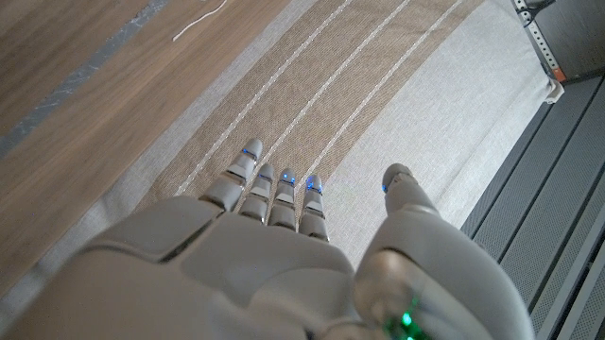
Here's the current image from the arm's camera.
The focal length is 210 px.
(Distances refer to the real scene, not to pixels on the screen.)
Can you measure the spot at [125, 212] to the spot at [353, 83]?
62.0cm
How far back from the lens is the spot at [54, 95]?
21.9cm
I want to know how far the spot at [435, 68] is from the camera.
62.7cm
